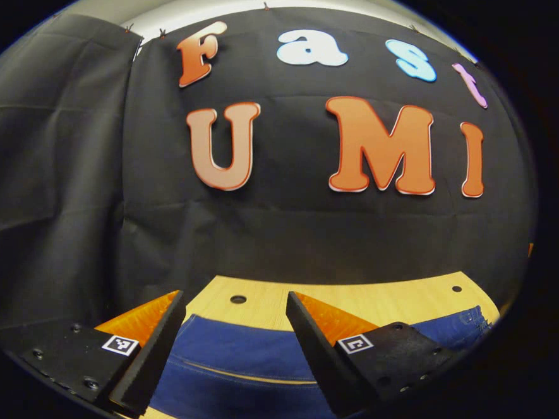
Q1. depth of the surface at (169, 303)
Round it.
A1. 10 centimeters

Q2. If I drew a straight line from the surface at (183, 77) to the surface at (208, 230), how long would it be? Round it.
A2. 66 centimeters

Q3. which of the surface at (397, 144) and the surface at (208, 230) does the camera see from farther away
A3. the surface at (208, 230)

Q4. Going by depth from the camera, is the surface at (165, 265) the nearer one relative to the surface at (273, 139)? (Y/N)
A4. N

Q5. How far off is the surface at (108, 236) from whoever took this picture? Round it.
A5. 52 centimeters

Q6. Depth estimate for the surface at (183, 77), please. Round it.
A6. 54 centimeters

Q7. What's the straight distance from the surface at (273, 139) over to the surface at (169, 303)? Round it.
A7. 56 centimeters

